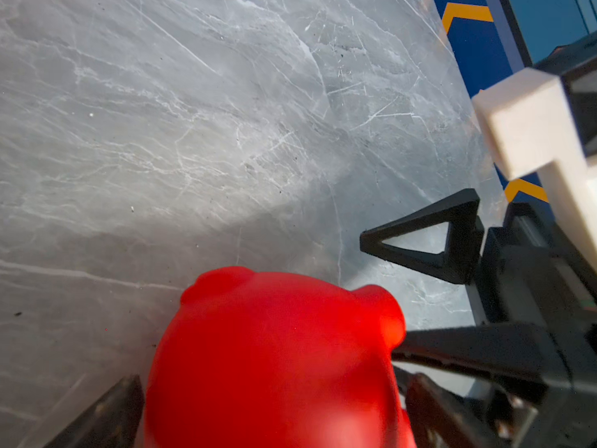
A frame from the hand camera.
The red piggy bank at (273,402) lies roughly 15 mm from the fingertips.
